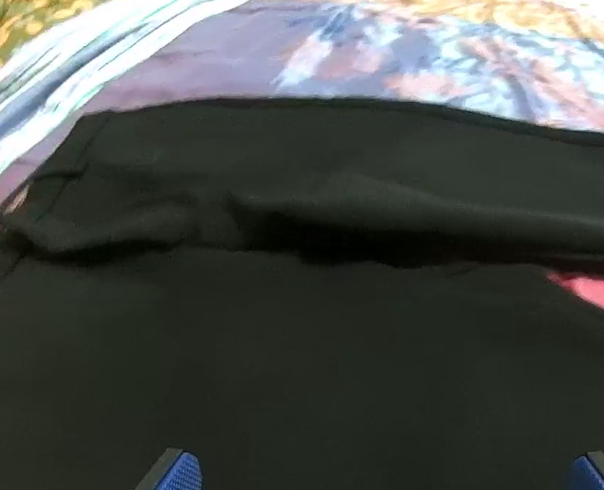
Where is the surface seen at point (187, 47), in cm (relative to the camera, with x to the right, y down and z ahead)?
(-15.3, -25.4, 51.7)

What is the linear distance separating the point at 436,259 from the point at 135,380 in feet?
0.451

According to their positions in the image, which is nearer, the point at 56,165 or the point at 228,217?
the point at 228,217

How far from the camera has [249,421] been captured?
0.435 feet

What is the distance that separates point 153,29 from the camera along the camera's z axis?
0.565 meters

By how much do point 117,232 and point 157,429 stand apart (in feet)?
0.373

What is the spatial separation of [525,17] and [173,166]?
81.8 cm

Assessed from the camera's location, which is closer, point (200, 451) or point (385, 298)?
point (200, 451)

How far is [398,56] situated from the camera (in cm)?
45.5

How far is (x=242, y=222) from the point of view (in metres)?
0.208

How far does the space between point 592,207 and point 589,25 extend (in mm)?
859

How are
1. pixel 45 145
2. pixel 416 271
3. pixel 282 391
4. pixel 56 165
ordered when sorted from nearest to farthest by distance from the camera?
pixel 282 391 < pixel 416 271 < pixel 56 165 < pixel 45 145

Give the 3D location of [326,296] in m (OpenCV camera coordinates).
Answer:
(0.010, 0.020, 0.175)

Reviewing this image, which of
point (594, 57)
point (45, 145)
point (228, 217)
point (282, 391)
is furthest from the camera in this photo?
point (594, 57)

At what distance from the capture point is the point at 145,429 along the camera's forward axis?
132 millimetres

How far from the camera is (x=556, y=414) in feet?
0.403

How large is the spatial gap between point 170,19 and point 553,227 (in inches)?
24.22

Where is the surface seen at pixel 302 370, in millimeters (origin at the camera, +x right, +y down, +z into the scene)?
(0, 42, 147)

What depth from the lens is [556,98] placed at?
1.237 ft

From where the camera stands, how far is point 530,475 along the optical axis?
4.20 inches

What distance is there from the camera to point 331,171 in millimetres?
247

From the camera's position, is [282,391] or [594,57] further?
[594,57]

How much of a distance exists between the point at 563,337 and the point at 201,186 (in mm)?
181
